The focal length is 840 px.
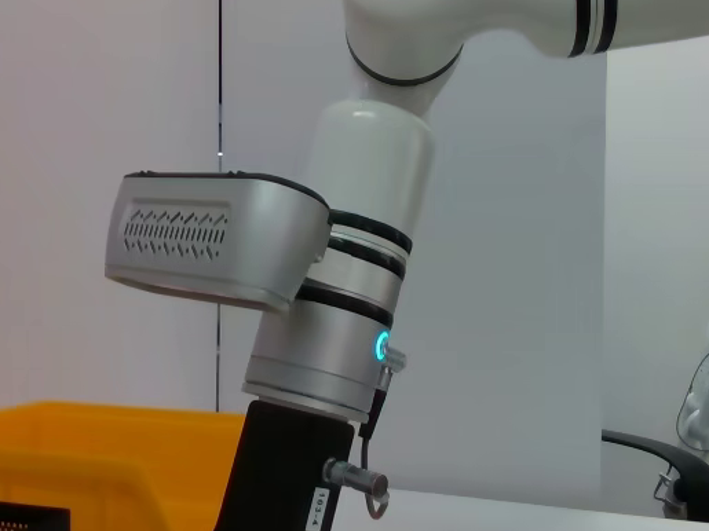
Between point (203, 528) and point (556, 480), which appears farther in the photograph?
point (556, 480)

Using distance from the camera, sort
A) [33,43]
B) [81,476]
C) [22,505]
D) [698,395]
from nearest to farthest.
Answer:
1. [22,505]
2. [81,476]
3. [33,43]
4. [698,395]

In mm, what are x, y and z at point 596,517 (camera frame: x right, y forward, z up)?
(212, 731, -221)

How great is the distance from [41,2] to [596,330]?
561mm

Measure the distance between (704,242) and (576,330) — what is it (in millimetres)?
1729

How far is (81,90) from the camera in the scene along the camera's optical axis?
2.339ft

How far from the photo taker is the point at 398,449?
0.85 meters

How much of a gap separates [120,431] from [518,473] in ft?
1.36

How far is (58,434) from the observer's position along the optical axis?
576 millimetres

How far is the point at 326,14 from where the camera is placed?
0.88 meters

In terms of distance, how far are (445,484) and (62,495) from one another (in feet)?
1.58

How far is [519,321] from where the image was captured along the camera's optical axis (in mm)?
819

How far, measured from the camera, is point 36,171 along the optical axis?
0.67m

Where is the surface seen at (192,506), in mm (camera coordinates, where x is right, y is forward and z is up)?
(-105, 539, -156)

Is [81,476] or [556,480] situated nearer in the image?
[81,476]

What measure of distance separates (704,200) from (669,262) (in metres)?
0.19

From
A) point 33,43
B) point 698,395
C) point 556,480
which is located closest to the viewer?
point 33,43

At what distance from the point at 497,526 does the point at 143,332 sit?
1.204 feet

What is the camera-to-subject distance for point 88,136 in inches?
28.38

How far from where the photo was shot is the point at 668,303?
7.780ft

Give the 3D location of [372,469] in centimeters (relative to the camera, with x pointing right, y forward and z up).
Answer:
(1.8, 85.6, -21.0)

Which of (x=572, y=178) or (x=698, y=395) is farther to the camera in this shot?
(x=698, y=395)

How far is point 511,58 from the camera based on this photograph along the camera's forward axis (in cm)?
82.7
